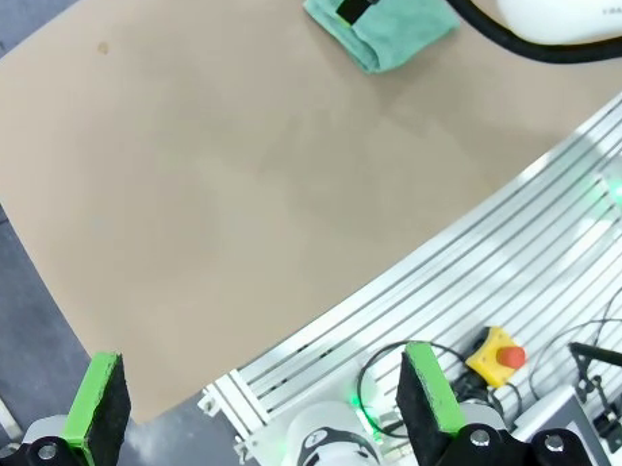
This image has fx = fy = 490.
**Is it more than 24 inches from the camera to pixel (x=551, y=268)?**
yes

**Is it more than 17 inches from the camera to pixel (x=222, y=60)?**
yes

**Is it more than 22 inches from the camera to pixel (x=361, y=324)?**
yes

**Is it more than 10 inches from the camera to pixel (x=14, y=111)?**
yes

